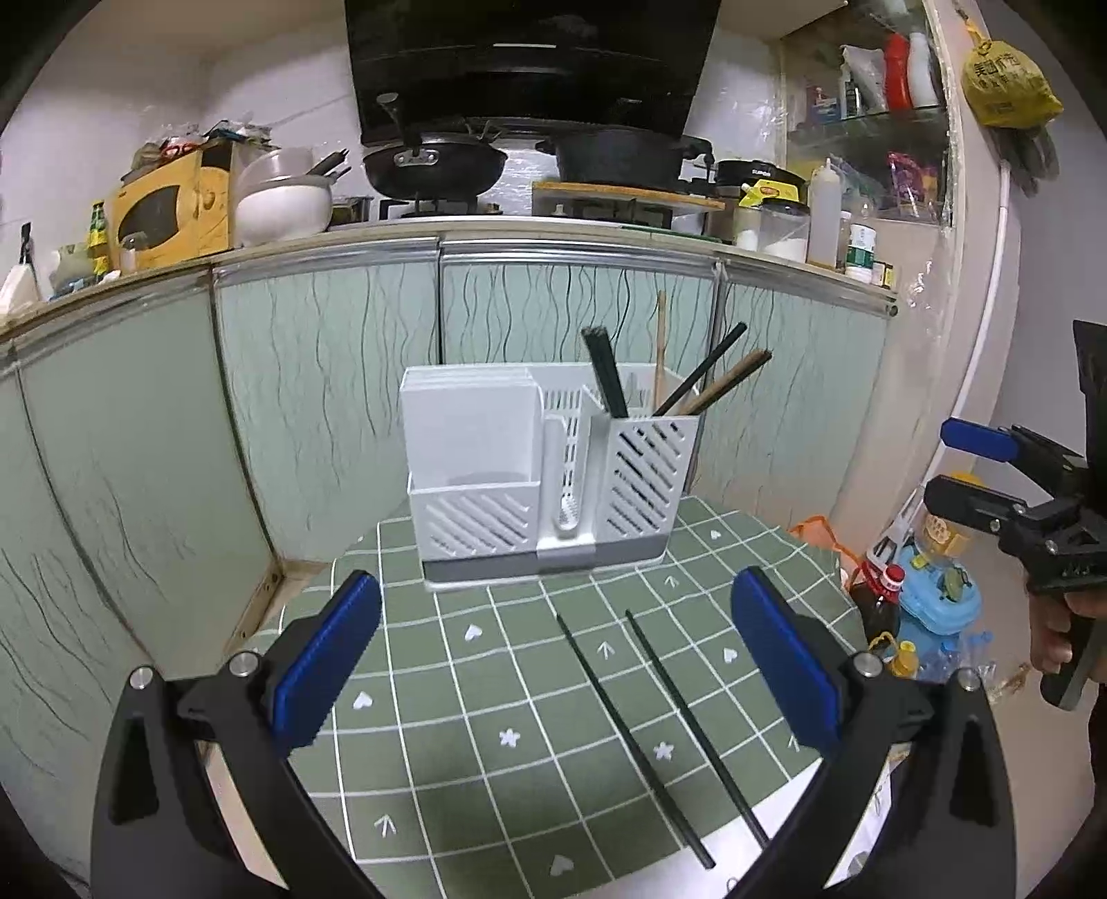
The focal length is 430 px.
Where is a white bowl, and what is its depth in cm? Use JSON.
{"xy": [286, 210], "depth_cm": 51.1}
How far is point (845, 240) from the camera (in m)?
0.664
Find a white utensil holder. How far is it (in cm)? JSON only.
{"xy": [605, 497], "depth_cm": 35.5}
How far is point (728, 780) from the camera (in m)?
0.211
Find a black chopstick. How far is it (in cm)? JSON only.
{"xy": [659, 791], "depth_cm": 20.9}
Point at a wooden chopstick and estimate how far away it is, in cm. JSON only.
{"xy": [759, 357], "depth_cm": 28.8}
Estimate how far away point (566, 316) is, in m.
0.643
